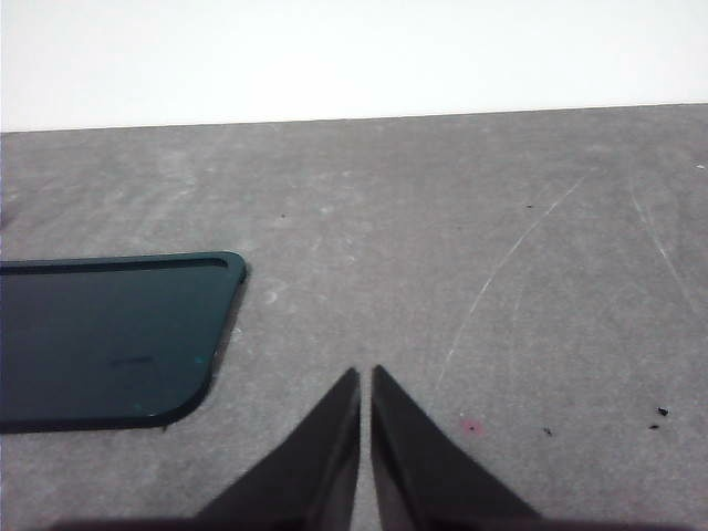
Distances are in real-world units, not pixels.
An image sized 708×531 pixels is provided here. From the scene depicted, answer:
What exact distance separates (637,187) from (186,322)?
16.67 inches

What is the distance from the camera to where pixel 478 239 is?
41.1 cm

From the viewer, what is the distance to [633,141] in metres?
0.583

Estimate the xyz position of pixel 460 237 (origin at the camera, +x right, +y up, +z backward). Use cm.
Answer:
(8.1, 2.2, -41.4)

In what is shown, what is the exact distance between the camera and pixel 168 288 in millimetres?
364

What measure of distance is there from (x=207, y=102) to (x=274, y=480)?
68.7cm

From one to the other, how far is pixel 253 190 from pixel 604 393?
36.9 centimetres

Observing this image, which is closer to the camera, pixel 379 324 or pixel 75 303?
pixel 379 324

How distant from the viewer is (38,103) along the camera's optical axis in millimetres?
686

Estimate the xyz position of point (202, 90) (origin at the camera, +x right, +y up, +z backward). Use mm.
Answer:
(-215, 234, -674)

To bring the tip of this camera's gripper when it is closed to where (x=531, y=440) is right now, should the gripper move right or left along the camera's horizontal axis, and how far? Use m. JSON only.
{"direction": "right", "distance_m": 0.082}

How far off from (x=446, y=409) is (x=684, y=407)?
0.122 metres

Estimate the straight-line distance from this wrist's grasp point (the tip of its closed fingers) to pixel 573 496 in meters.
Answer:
0.152

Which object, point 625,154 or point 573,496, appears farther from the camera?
point 625,154

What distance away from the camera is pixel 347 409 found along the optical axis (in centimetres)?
9.8

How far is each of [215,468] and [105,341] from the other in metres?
0.129

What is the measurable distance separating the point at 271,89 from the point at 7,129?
385 mm

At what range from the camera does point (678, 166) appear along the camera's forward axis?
51.7cm

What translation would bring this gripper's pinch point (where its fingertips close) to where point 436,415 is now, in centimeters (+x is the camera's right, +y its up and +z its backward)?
(3.7, -5.0, -13.8)

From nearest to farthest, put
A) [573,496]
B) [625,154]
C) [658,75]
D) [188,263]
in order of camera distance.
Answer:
1. [573,496]
2. [188,263]
3. [625,154]
4. [658,75]

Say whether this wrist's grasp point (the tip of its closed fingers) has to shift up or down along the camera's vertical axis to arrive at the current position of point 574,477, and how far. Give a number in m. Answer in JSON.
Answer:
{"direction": "down", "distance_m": 0.068}

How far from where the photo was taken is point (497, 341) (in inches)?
12.10

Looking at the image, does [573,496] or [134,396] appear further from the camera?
[134,396]

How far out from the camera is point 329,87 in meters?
0.670

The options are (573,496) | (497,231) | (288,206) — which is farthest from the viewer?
(288,206)

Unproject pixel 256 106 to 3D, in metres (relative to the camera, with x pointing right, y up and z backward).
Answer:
(-0.146, 0.216, -0.685)

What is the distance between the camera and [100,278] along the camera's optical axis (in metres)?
0.380
